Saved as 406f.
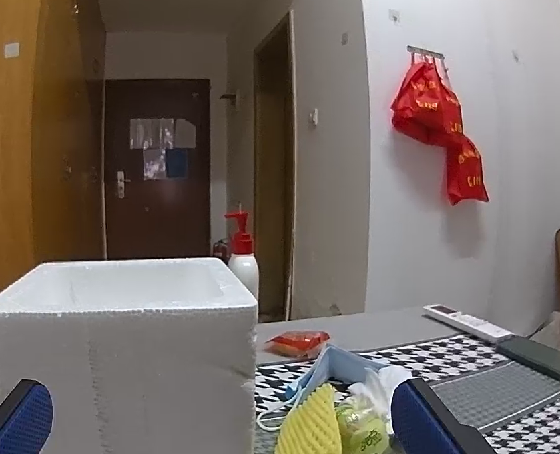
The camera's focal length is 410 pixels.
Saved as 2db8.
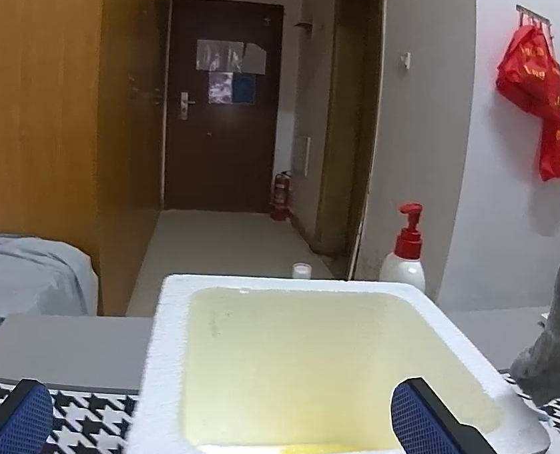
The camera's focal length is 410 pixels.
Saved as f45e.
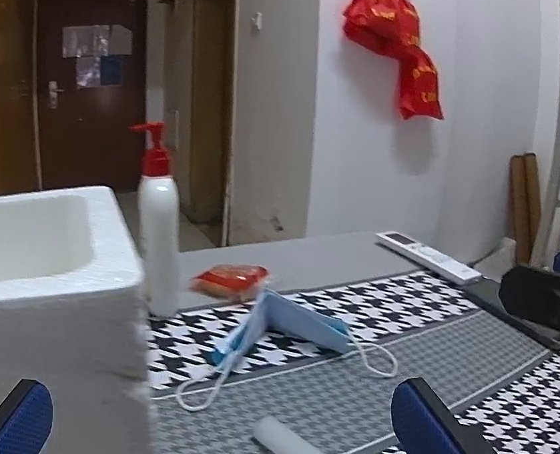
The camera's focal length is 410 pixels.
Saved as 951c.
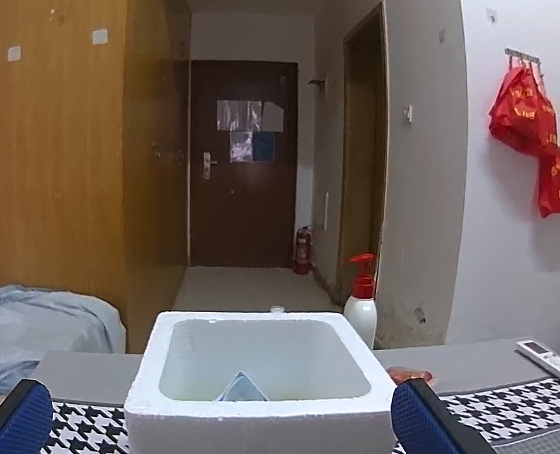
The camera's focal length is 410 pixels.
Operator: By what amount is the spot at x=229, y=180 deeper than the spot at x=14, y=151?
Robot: 2.61 metres
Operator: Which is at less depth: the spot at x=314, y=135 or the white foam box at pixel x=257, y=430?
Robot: the white foam box at pixel x=257, y=430
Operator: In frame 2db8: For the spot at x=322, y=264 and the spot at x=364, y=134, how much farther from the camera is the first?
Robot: 0.38 metres
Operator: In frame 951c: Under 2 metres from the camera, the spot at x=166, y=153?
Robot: no
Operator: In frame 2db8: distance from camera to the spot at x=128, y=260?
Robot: 1.96 metres
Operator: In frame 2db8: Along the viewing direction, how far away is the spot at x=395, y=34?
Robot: 1.85 metres
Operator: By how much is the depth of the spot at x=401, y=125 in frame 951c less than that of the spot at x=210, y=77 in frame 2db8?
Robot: 1.54 metres
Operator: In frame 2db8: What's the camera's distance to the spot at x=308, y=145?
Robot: 3.27 metres
